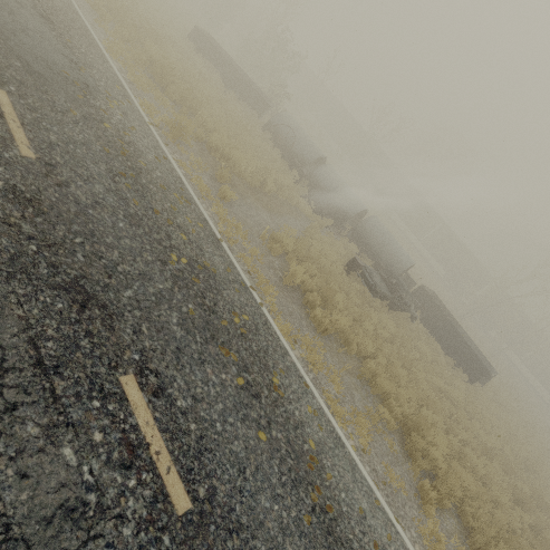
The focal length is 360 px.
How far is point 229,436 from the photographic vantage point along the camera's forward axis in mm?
4550

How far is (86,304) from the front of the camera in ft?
14.3

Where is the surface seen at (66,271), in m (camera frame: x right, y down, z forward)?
(-2.43, -0.04, 4.45)

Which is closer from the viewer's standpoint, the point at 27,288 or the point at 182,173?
the point at 27,288

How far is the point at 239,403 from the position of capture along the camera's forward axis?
5057 mm

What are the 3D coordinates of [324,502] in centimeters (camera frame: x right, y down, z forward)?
(70, 318, 499)

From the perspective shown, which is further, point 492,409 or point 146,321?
point 492,409

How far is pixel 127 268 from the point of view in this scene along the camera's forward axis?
523 centimetres

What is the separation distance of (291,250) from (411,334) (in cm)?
752

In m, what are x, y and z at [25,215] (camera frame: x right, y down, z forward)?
(-2.97, -0.72, 4.57)

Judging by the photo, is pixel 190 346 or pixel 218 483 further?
pixel 190 346

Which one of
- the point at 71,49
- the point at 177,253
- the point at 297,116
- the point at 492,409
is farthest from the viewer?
the point at 297,116

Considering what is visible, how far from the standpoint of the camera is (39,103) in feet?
20.8

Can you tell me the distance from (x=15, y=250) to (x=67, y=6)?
1029 centimetres

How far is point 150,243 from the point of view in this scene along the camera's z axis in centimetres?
599

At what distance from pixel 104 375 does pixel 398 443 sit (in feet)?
23.1

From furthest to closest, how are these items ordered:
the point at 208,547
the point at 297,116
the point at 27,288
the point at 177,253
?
the point at 297,116, the point at 177,253, the point at 27,288, the point at 208,547

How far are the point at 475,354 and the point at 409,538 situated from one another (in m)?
14.2

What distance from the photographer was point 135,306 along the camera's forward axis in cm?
487

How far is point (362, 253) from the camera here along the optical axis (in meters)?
18.3

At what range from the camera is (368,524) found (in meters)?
5.38
